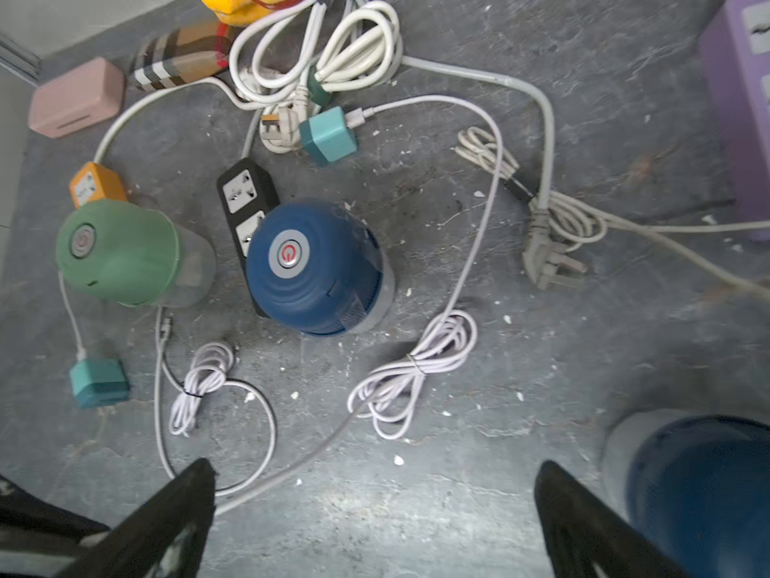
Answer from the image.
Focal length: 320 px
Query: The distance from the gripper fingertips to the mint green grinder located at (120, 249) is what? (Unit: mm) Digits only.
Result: 282
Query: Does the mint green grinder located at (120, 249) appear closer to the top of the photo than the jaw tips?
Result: yes
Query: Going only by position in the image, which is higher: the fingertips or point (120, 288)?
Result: point (120, 288)
